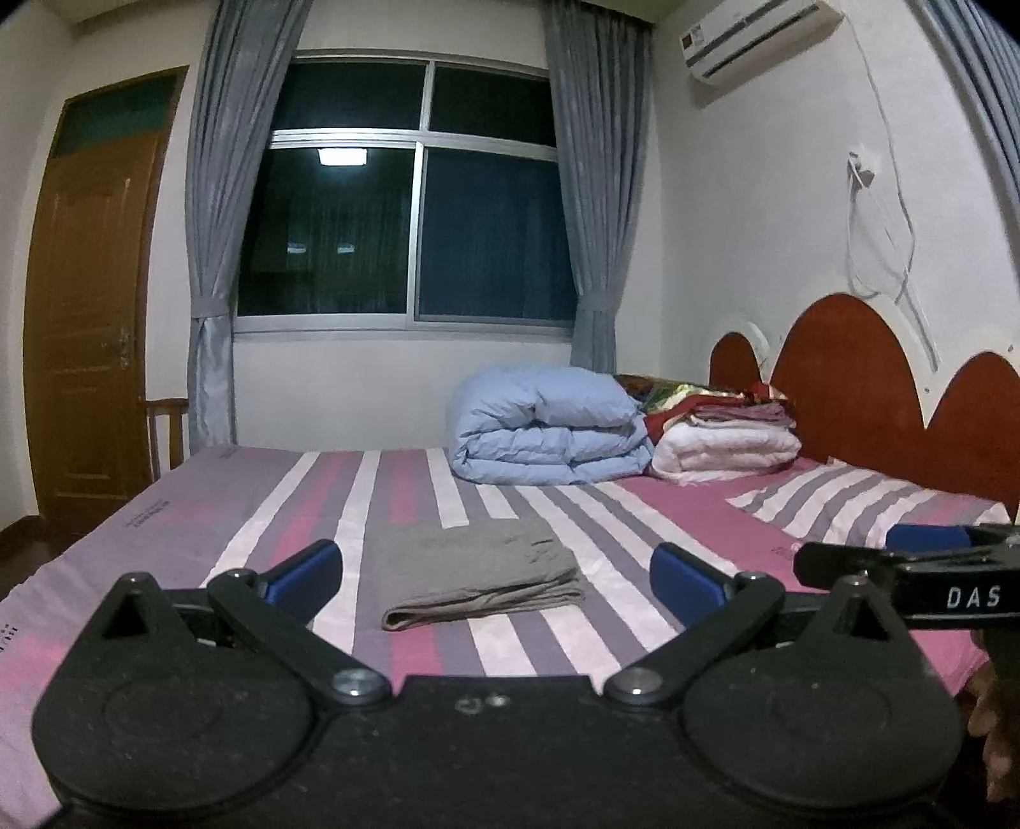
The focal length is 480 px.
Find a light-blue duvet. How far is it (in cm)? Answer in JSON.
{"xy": [529, 424], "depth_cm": 122.1}
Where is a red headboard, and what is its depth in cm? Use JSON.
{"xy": [845, 372], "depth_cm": 110.8}
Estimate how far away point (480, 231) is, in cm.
203.2
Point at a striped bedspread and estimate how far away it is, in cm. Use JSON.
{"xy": [231, 507], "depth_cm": 91.2}
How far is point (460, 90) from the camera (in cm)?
187.6
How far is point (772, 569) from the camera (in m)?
0.70
